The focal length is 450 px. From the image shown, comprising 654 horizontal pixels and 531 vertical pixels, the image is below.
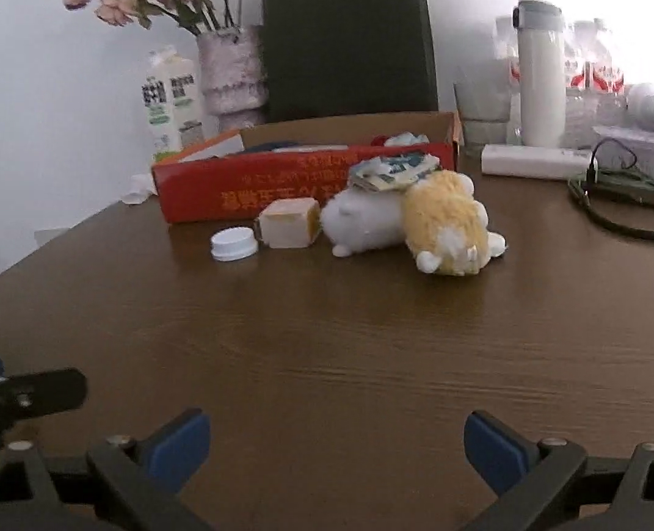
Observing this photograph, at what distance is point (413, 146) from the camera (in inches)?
15.55

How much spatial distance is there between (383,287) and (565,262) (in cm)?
14.6

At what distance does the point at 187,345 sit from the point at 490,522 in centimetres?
24.8

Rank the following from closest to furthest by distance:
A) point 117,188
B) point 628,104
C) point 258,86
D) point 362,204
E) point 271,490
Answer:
point 271,490 < point 362,204 < point 628,104 < point 258,86 < point 117,188

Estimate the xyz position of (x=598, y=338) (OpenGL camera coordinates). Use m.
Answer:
(0.159, -0.040, -0.229)

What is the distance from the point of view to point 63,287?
1.307ft

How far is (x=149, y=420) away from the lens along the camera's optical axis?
8.60 inches

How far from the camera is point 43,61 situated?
37.83 inches

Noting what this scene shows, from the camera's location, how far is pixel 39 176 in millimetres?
1146

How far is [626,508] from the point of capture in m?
0.054

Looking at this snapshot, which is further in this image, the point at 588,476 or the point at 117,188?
the point at 117,188

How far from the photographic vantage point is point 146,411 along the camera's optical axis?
0.739 ft

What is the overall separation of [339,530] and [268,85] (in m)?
0.671

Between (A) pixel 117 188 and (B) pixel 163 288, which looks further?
(A) pixel 117 188

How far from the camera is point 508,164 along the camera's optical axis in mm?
516

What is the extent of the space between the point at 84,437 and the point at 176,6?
28.47 inches

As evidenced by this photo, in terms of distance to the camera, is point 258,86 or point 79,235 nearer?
point 79,235

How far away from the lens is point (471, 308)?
10.85 inches

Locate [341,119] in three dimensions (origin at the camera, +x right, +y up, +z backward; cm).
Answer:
(2.0, 20.7, -62.3)

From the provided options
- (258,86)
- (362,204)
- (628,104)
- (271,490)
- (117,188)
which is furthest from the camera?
(117,188)

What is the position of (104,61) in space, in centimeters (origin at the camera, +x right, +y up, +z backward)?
(-52.6, 49.3, -90.8)

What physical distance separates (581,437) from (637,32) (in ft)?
2.304

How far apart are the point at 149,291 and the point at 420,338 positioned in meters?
0.229
